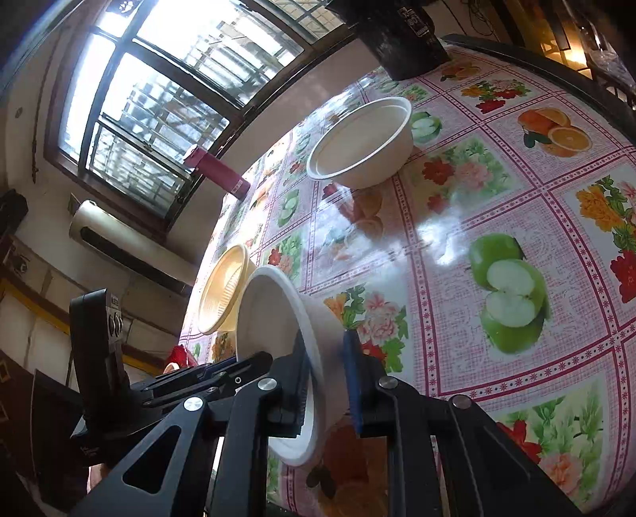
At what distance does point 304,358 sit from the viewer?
0.096m

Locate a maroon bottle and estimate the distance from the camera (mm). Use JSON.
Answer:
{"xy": [216, 175], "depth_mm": 618}

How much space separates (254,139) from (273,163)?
2.746ft

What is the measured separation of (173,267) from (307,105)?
1.640 metres

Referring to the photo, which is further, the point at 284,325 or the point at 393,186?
the point at 393,186

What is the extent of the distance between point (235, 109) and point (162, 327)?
183.7 cm

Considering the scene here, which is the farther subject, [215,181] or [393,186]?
[215,181]

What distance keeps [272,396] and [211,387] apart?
0.325 feet

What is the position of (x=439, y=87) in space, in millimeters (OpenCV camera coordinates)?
(185, -299, 274)

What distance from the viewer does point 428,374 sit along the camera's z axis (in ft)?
0.456

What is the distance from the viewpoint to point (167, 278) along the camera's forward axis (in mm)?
1762

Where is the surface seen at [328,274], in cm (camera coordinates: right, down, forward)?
(0.4, 0.1, 25.5)

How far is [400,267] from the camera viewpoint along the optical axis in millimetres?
196

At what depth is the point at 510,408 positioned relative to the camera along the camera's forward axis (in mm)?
91

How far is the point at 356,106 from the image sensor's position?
1.439 ft

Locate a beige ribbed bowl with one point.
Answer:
(226, 290)

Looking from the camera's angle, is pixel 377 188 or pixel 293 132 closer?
pixel 377 188

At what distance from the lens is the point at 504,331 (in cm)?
11.6

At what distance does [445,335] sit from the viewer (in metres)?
0.144
